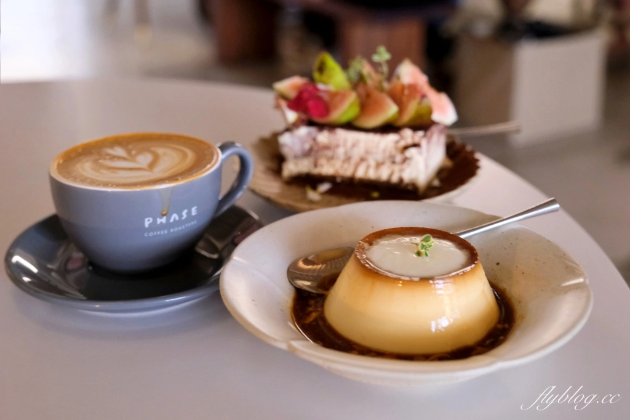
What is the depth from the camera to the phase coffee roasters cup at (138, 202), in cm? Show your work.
Edge pixels: (49, 177), (252, 177)
Actual size across the view ≈ 12.0 cm
Size in the image = 252 − 49 = 203 px
Focal length ≈ 770 px
Distance = focal length × actual size ÷ size in the image = 770 × 12.0 ÷ 203 = 45.5 cm
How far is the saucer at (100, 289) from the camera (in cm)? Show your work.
Edge pixels: (14, 239), (262, 225)
Actual size across the view ≈ 15.0 cm
Size in the image = √((262 − 14)² + (239 − 225)²) = 248 px
Distance = focal length × actual size ÷ size in the image = 770 × 15.0 ÷ 248 = 46.6 cm
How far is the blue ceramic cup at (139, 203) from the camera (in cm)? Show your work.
Edge pixels: (49, 179), (251, 179)
Actual size across the view ≈ 12.0 cm
Size in the image = 251 − 49 = 202 px
Distance = focal length × actual size ÷ size in the image = 770 × 12.0 ÷ 202 = 45.7 cm
